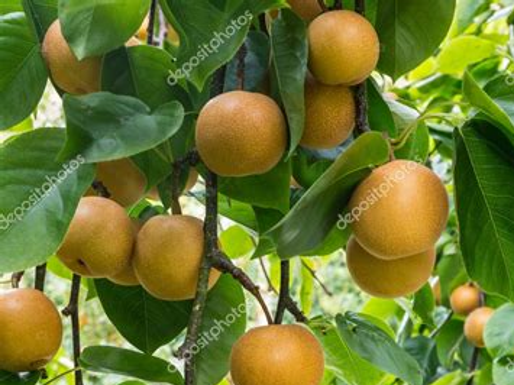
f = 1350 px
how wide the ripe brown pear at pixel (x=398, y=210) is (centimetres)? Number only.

7.7

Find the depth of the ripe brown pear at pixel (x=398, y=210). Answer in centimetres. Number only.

100.1

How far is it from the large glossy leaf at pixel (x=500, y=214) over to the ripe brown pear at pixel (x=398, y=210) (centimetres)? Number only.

10.0

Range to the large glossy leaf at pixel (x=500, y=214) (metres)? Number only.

1.058

